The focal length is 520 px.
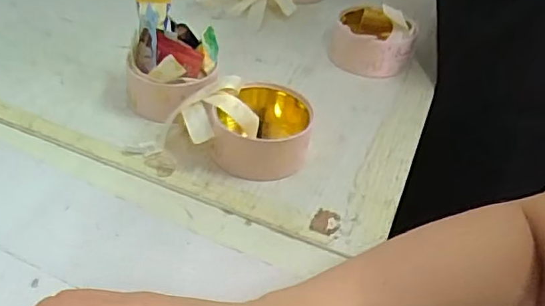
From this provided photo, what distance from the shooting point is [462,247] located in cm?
33.5

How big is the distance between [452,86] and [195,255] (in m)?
0.364

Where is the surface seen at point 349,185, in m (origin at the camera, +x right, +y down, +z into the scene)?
(0.061, 0.028, 0.443)

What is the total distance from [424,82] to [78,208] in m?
0.387

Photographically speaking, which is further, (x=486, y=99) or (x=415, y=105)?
(x=486, y=99)

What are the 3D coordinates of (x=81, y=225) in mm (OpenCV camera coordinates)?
(-140, 53, 367)

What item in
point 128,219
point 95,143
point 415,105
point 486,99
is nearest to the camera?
point 128,219

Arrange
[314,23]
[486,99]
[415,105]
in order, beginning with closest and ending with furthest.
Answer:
[415,105]
[486,99]
[314,23]

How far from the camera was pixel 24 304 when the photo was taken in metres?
0.310

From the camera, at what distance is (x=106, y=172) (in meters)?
0.413

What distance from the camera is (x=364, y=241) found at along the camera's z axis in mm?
395

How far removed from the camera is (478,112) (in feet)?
1.974

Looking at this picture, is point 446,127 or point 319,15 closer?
point 446,127

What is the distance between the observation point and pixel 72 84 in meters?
0.500

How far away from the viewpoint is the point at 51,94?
0.486 metres

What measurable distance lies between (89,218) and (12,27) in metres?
0.311

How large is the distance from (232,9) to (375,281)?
1.437 feet

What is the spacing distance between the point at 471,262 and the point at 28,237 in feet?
0.950

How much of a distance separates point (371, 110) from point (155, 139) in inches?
8.25

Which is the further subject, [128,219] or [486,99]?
[486,99]

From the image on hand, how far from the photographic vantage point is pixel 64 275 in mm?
332

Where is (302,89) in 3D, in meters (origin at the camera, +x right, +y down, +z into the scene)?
(0.028, -0.063, 0.547)

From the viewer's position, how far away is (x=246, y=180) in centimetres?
42.3
